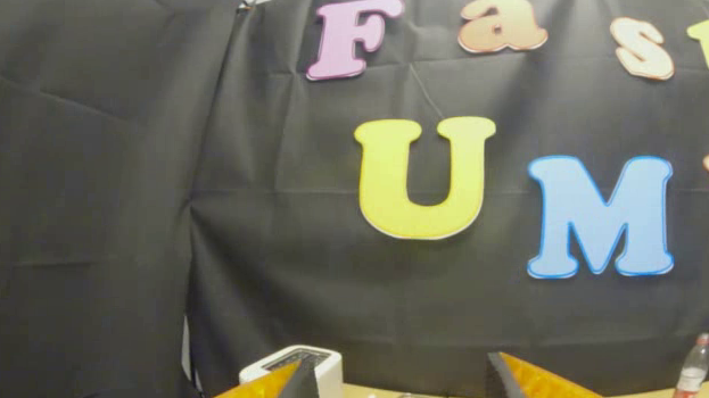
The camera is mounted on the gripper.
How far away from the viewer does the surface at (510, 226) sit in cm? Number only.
78.0
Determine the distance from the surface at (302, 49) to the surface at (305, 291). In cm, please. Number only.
84.1
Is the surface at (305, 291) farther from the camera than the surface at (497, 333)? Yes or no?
yes
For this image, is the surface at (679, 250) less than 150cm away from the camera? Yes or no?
yes
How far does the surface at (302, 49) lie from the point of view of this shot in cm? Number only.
108.6
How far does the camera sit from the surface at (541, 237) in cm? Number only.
75.0
